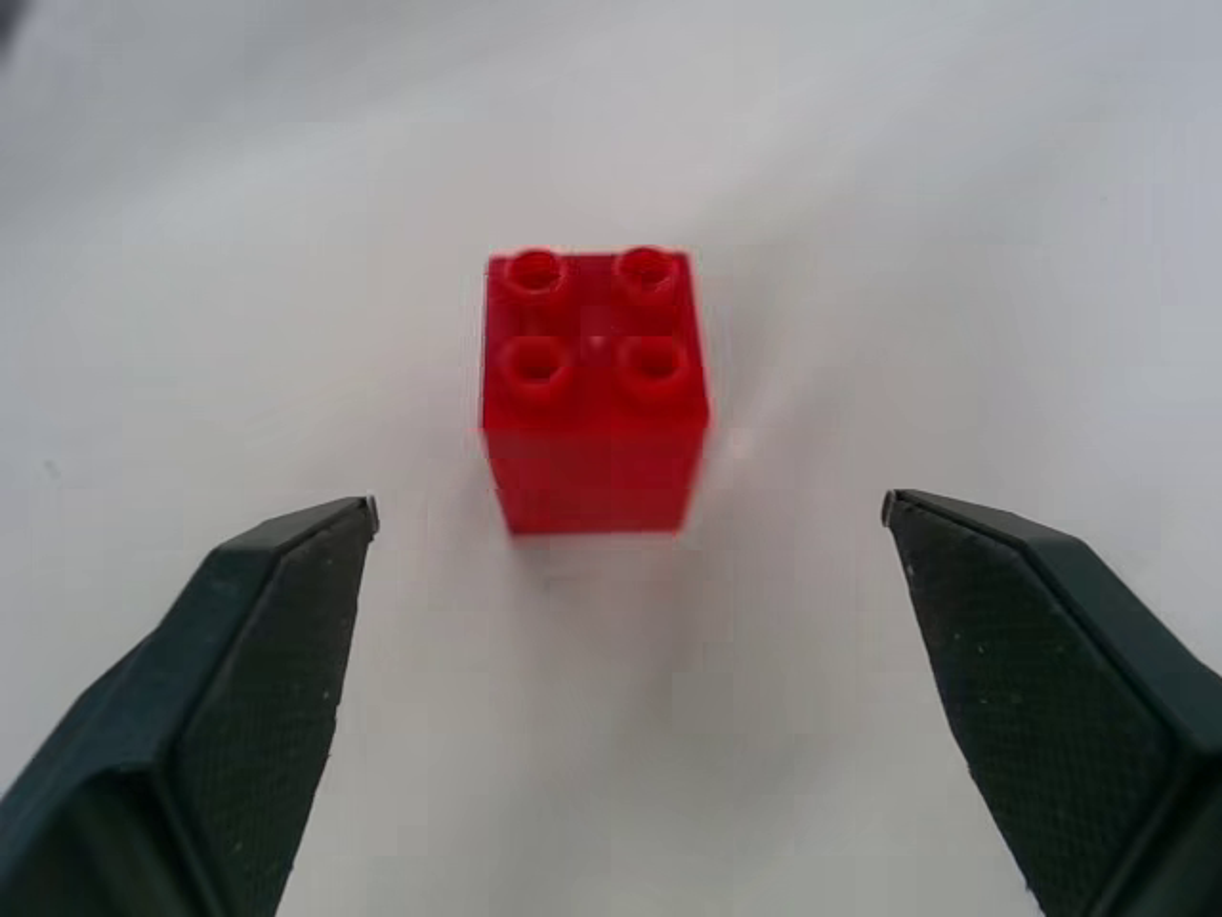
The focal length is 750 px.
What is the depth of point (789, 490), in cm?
14.3
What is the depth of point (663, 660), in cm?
12.9
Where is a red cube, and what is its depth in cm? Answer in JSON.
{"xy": [594, 392], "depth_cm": 11.2}
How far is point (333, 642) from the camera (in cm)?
8.6
